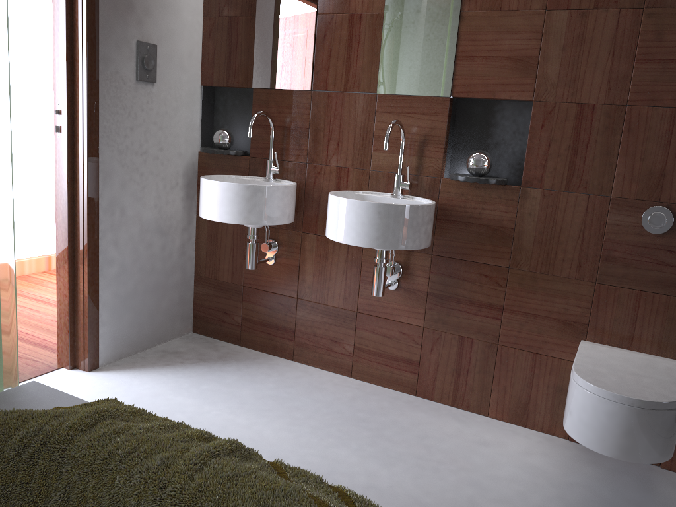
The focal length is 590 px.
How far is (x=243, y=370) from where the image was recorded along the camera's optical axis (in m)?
2.68

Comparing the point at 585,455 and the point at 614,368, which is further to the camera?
the point at 585,455

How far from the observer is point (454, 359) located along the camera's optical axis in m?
2.45

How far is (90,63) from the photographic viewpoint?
229 centimetres

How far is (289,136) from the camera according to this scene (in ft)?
8.75

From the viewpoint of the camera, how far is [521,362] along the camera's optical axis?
2.32 m

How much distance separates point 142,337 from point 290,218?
952mm

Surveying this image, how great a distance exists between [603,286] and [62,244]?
2.15 m

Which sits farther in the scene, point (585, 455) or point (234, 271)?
point (234, 271)

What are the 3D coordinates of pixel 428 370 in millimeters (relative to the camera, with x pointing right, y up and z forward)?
(389, -500, 2511)

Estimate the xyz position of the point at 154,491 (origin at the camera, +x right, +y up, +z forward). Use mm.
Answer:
(-303, -394, 969)

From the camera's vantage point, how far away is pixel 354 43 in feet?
8.07

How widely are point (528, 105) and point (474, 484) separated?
1415 millimetres

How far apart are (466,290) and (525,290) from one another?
23 cm

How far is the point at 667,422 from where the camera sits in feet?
5.42

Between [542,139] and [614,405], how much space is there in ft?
3.26

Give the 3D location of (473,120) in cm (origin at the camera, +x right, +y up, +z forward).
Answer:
(55, 54, 239)

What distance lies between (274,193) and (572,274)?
1.20 m

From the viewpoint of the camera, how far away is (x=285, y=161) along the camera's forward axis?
2.70 m

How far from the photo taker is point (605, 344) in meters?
2.16

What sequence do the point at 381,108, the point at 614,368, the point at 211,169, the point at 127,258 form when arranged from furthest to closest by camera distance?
the point at 211,169 > the point at 127,258 > the point at 381,108 > the point at 614,368

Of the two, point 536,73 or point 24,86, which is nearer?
point 536,73

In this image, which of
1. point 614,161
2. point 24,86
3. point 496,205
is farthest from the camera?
point 24,86
